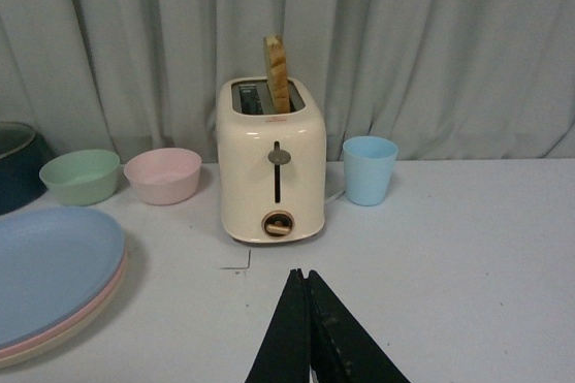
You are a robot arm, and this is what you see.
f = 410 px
Work out how long the cream toaster is. [centimetres] Answer in JSON. -> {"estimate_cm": 18.2}
The cream toaster — how wide is it in reality? [centimetres] Answer in JSON. -> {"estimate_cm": 12.6}
How far apart are the cream toaster near (272, 154) and the blue plate near (16, 278) in real space, point to point? [centimetres] Answer in JSON. -> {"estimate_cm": 33.1}
